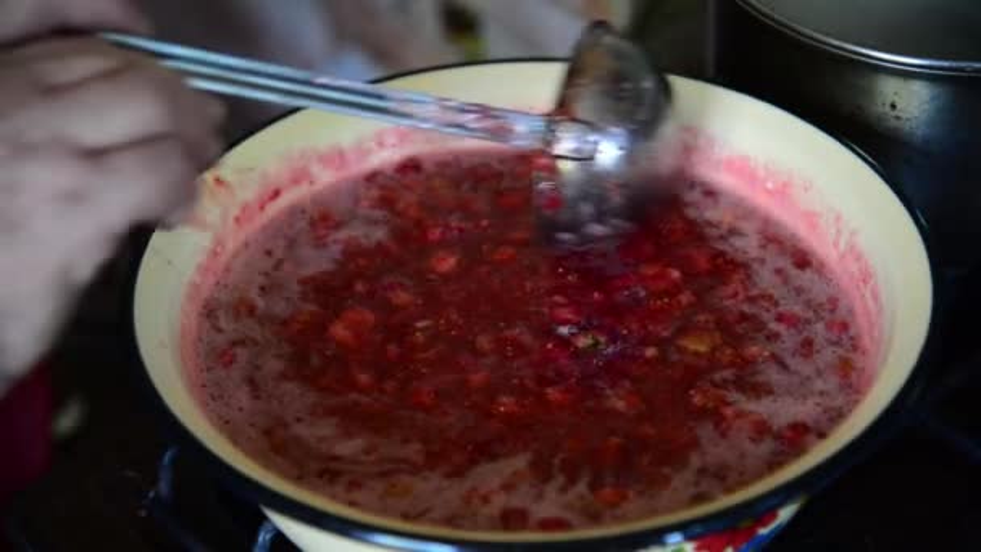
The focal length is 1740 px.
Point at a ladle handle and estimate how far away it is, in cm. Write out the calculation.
Pixel: (363, 100)
Endpoints: (107, 37), (591, 144)
Apparent size = sqrt((591 - 107)^2 + (144 - 37)^2) = 496 px
True size: about 20.9 cm
Depth = focal length * true size / apparent size = 1740 * 20.9 / 496 = 73.3 cm
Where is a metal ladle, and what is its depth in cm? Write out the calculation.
Pixel: (571, 129)
Endpoints: (107, 37), (649, 139)
Apparent size = sqrt((649 - 107)^2 + (139 - 37)^2) = 552 px
True size: about 25.0 cm
Depth = focal length * true size / apparent size = 1740 * 25.0 / 552 = 78.8 cm
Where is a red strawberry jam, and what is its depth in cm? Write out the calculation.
Pixel: (523, 352)
Endpoints: (194, 342), (862, 362)
Apparent size = sqrt((862 - 194)^2 + (362 - 342)^2) = 668 px
True size: about 29.6 cm
Depth = focal length * true size / apparent size = 1740 * 29.6 / 668 = 77.1 cm
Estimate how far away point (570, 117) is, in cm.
78.4
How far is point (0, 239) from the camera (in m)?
0.64
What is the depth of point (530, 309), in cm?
79.2
